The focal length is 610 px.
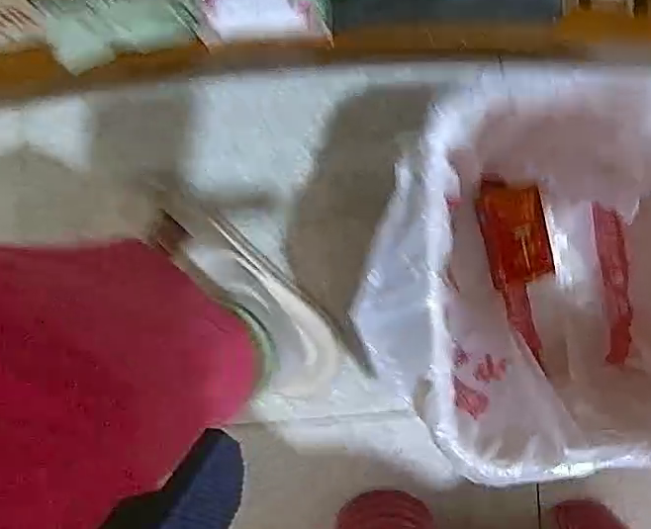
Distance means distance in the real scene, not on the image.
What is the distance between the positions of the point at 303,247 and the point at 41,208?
28.2cm

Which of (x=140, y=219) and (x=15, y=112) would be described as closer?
(x=140, y=219)

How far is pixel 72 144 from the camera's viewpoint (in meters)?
0.575

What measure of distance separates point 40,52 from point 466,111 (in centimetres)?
30.8

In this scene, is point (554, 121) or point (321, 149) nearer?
point (554, 121)

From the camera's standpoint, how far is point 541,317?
510mm

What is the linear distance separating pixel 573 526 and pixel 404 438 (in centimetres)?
17.9

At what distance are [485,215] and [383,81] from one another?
0.160 meters

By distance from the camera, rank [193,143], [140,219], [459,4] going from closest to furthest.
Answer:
1. [459,4]
2. [140,219]
3. [193,143]

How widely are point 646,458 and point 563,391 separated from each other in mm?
102

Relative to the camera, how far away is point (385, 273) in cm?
32.8

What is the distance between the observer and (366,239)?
1.795 ft

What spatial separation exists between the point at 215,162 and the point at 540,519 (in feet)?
1.536

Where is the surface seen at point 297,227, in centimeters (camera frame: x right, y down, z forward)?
(-2.6, -3.3, 55.3)

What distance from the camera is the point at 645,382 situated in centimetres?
38.7

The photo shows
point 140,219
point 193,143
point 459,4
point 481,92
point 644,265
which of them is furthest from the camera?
point 193,143

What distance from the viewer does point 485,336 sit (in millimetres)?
435

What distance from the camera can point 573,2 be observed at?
362 mm

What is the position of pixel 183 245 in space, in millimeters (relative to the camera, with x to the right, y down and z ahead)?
(-115, -15, 479)

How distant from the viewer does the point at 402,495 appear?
54.2cm

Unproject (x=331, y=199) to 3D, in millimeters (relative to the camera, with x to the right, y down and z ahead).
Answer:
(5, -59, 550)

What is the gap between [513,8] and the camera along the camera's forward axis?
0.350 m

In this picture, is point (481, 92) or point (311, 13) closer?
point (481, 92)
